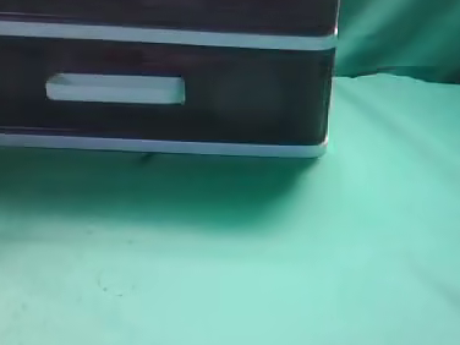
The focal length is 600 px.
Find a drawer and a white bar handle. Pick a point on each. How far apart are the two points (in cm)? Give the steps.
Drawer: at (3, 91), depth ≈ 46.9 cm
White bar handle: at (66, 86), depth ≈ 43.4 cm
Offset in the image plane ≈ 6.3 cm
Depth offset = 46.9 − 43.4 = 3.5 cm
Straight-line distance = √(offset in the image plane² + depth offset²) = √(6.3² + 3.5²) = 7.2 cm
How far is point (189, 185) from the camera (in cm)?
46.0
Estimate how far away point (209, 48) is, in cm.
44.6
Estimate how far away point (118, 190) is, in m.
0.447
